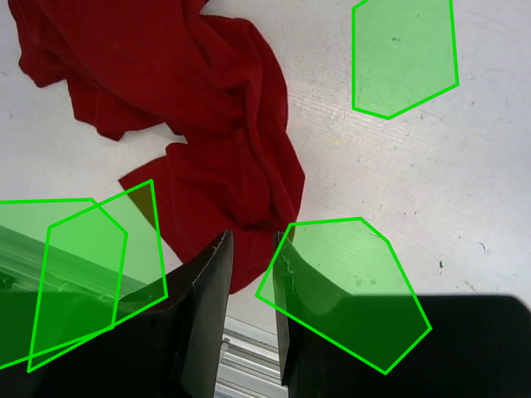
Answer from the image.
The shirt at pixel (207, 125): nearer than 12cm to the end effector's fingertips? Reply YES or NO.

NO

